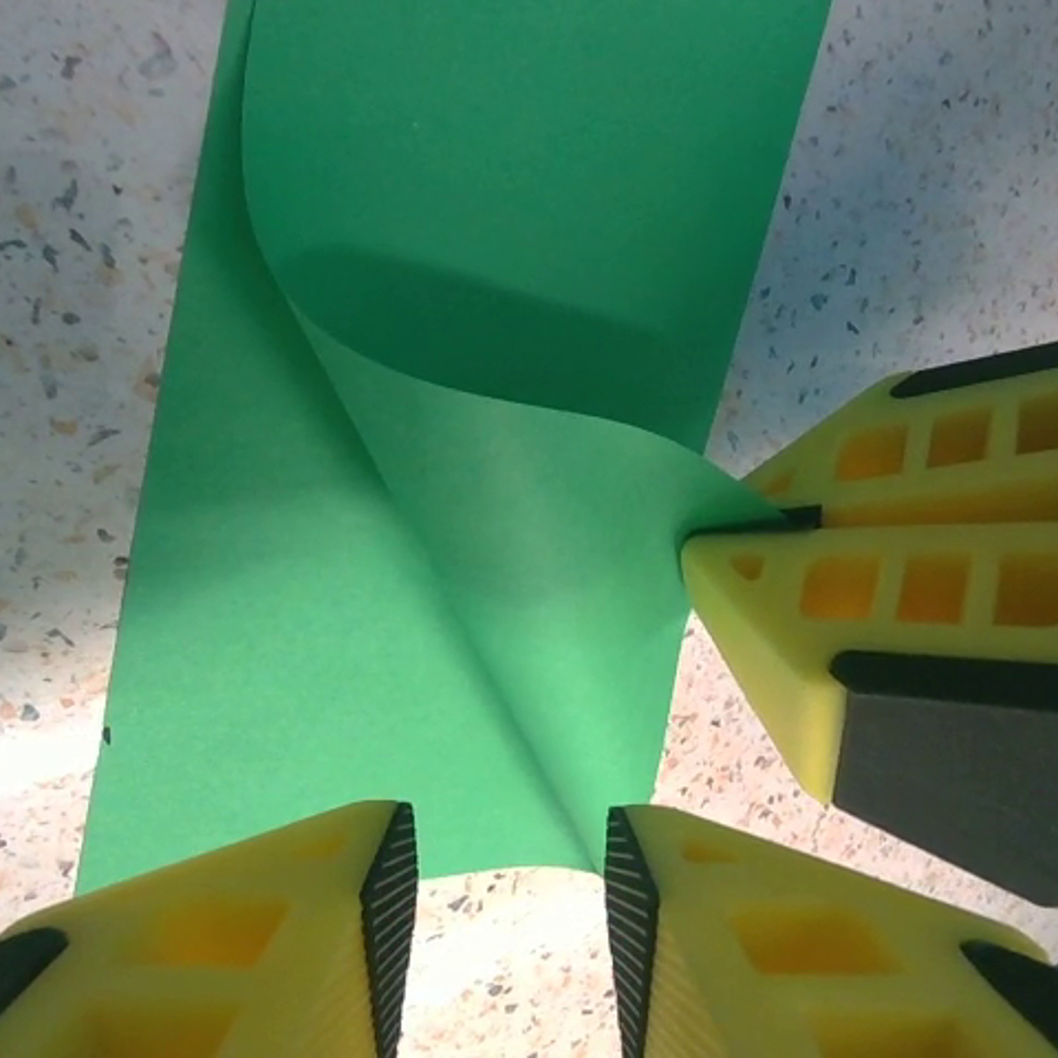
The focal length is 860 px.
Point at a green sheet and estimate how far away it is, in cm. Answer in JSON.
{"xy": [479, 225], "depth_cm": 12.9}
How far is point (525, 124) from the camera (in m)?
0.128
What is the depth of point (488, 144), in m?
0.126
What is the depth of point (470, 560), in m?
0.129
